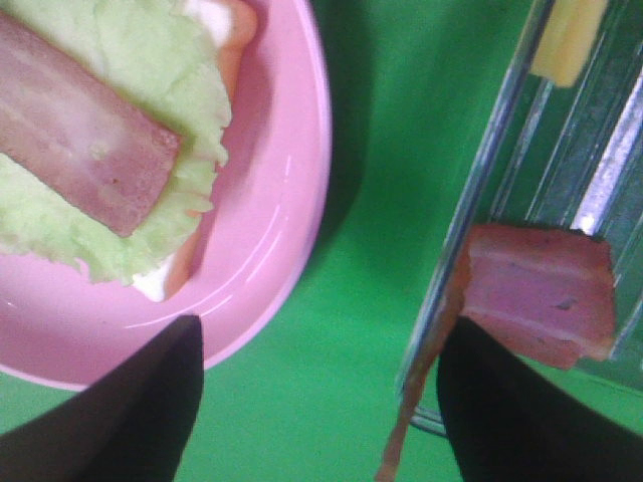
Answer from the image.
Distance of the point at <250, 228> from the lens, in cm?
18.3 cm
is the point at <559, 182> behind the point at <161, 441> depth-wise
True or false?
True
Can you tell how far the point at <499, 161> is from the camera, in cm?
16.3 cm
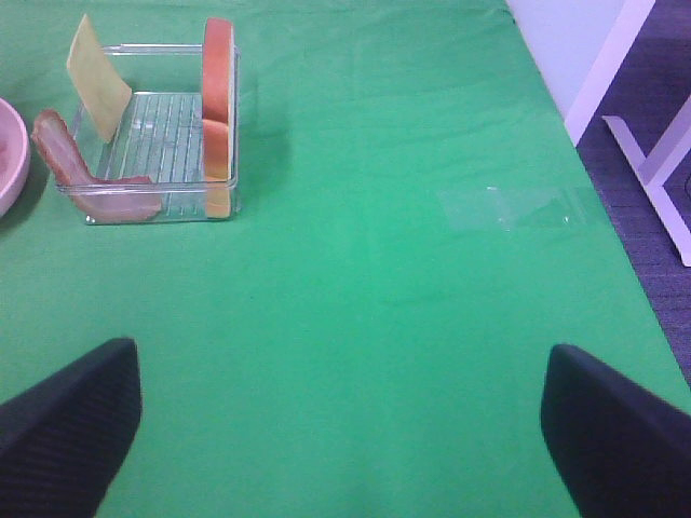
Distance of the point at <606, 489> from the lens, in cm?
9.8 cm
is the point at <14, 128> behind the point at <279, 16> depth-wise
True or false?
False
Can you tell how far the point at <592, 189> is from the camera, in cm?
49.2 cm
